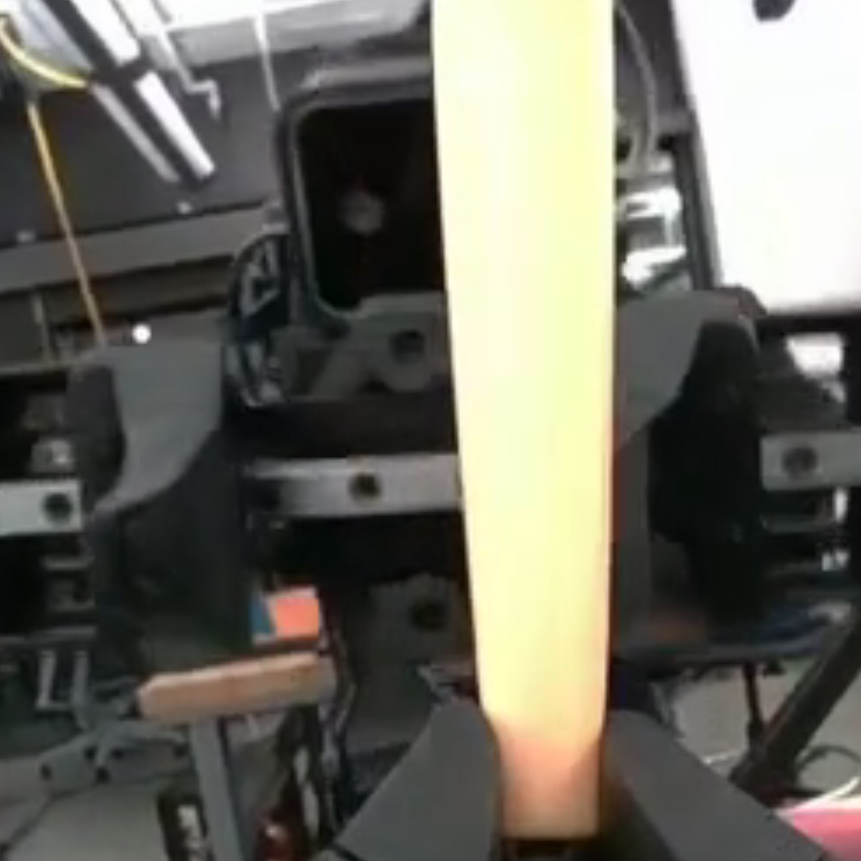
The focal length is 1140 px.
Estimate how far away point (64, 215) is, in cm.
466.8
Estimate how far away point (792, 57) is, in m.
4.172
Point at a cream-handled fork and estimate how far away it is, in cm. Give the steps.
Pixel: (516, 344)
Edges: (456, 386), (616, 381)
Size in the image = √((616 − 456)² + (386 − 381)²) = 160 px
Actual size ≈ 1.4 cm
Distance from the camera = focal length × actual size / size in the image = 1140 × 1.4 / 160 = 10.0 cm
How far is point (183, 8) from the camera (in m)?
4.270
